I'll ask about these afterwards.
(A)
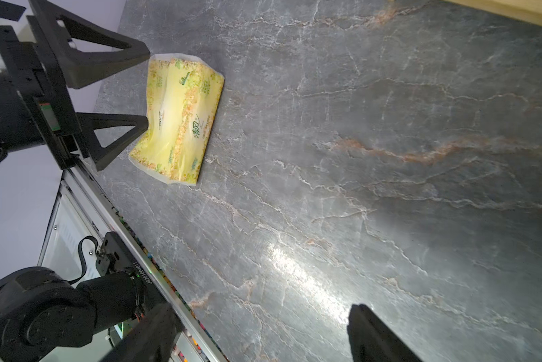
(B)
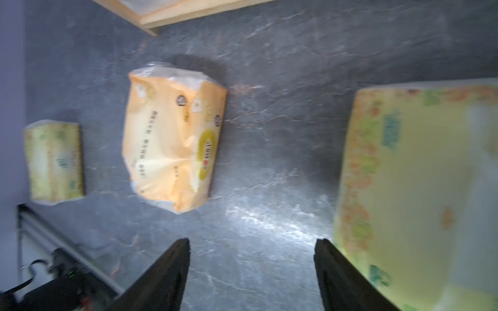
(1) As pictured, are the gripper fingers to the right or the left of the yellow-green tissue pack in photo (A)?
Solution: right
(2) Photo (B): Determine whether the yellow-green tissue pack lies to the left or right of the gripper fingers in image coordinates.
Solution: left
